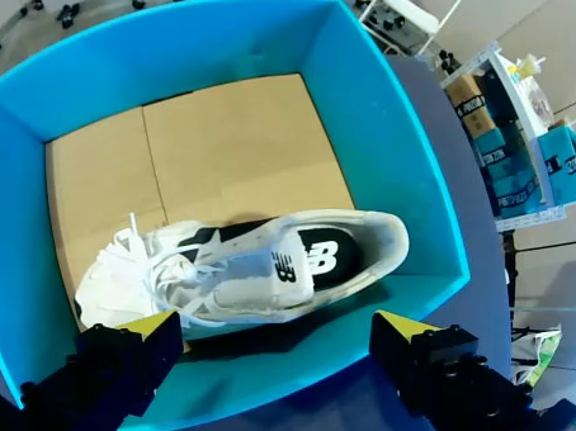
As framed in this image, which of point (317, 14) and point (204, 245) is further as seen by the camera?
point (317, 14)

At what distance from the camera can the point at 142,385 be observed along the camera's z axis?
0.065m

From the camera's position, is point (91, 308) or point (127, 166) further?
point (127, 166)

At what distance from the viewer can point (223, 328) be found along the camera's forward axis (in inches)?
7.14

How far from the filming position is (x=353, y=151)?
289 mm

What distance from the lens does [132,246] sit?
0.175 meters

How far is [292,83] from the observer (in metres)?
0.327

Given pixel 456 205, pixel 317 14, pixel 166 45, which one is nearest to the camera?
pixel 166 45

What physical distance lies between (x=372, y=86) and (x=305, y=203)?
5.80 inches

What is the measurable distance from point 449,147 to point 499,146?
0.872m

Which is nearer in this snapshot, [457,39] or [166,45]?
[166,45]

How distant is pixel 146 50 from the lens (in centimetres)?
19.0

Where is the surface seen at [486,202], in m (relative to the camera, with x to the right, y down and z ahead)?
(0.385, -0.027, 0.414)

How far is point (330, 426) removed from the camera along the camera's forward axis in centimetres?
26.4

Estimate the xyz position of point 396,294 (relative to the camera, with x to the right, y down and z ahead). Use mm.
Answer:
(98, 71, 219)

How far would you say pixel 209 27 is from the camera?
0.198m

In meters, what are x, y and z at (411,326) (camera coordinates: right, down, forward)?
(0.048, 0.042, 0.088)

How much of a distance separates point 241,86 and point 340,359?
12.24 inches

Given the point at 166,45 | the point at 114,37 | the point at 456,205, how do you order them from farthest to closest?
1. the point at 456,205
2. the point at 166,45
3. the point at 114,37

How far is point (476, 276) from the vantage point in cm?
37.2

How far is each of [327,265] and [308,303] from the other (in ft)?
0.229

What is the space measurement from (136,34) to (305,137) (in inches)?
8.81

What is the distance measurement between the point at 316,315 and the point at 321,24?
1.015 feet
